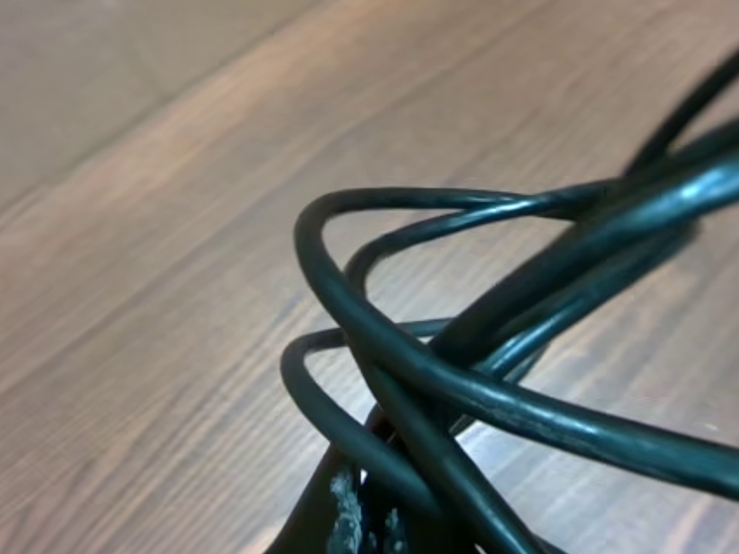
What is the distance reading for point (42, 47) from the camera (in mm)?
442

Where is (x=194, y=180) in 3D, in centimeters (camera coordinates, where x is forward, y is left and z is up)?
(49.6, 15.3, 8.5)

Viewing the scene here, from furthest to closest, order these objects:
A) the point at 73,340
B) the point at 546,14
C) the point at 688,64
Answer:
the point at 546,14, the point at 688,64, the point at 73,340

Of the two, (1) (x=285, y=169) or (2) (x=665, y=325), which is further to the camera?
(1) (x=285, y=169)

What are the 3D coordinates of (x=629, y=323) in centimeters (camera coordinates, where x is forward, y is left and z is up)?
(38.8, -18.2, -3.3)

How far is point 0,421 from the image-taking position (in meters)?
0.422

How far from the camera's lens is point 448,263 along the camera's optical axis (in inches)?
16.80

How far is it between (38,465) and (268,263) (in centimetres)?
21.5

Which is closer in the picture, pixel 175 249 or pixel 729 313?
pixel 729 313

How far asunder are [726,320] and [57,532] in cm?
47.6

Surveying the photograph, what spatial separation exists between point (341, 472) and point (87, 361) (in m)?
0.414

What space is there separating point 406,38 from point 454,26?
4.8 cm

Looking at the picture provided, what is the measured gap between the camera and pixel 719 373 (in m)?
0.365

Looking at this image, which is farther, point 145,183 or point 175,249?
point 145,183

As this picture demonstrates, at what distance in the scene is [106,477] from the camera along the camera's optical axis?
0.393m

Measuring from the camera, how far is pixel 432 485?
0.252 ft

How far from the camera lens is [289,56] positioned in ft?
1.792

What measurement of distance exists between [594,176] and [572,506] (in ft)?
0.816

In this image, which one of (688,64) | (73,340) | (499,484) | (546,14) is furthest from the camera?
(546,14)

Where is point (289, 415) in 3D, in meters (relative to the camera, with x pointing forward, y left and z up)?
(0.394, 0.055, -0.096)

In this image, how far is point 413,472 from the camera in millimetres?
80

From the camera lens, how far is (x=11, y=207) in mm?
511

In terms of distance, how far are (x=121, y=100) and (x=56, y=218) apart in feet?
0.396
